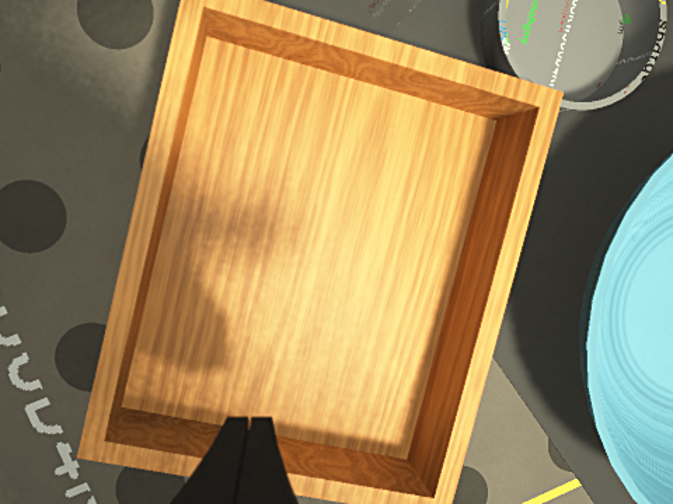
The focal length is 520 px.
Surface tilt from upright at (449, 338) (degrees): 0
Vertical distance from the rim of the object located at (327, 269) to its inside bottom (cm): 2.6
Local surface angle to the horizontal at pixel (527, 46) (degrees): 0
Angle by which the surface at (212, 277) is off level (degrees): 0
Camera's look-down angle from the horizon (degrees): 77
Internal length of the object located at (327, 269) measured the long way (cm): 12.6
